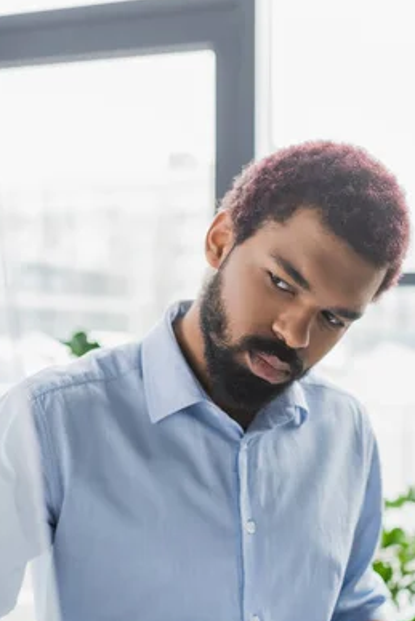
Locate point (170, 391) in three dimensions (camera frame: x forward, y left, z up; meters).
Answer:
(0.68, 0.03, -0.07)

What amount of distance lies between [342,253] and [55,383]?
0.80 ft

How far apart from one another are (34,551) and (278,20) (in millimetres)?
1183

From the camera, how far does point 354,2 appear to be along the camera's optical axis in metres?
1.36

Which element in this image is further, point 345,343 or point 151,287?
point 345,343

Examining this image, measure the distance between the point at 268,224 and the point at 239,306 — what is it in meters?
0.07

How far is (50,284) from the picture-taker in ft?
1.08

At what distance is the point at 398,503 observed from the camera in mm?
1181

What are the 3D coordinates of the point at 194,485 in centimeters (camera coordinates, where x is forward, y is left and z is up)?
(64, 1, -14)

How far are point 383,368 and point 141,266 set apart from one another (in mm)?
540

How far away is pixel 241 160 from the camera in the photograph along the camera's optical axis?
127cm

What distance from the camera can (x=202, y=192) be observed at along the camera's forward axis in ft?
4.12

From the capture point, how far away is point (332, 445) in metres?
0.77

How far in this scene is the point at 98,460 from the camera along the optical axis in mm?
601

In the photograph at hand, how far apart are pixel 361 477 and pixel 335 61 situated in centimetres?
81

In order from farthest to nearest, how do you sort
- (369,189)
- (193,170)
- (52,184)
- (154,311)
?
(193,170) → (154,311) → (369,189) → (52,184)

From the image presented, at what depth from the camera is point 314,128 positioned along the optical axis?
4.43ft

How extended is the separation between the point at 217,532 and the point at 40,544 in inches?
12.3

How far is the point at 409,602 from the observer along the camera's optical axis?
1133 millimetres

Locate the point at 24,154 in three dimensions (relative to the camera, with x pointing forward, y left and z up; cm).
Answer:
(29, 7, 6)

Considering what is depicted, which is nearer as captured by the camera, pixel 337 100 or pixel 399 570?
pixel 399 570

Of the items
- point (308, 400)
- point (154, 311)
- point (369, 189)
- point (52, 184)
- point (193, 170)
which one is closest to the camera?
point (52, 184)

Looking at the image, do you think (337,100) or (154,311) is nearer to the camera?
(154,311)
